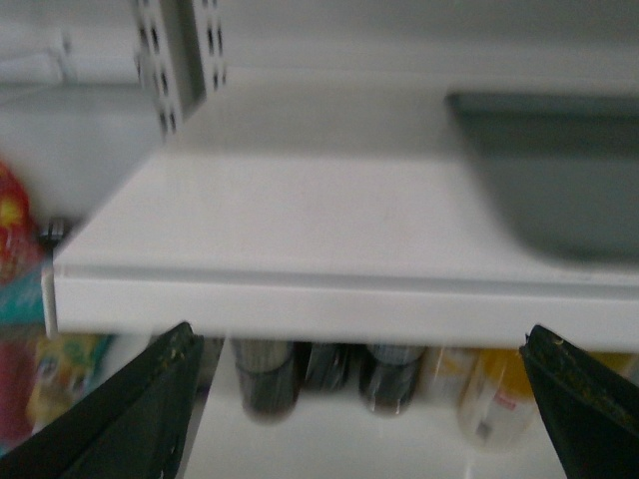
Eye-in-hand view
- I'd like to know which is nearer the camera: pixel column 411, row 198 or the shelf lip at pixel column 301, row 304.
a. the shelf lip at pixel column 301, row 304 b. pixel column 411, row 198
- a
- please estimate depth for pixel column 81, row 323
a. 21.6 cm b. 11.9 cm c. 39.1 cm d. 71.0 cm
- a
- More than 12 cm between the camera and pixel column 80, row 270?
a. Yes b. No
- a
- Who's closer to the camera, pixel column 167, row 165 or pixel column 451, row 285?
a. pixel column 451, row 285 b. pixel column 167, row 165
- a
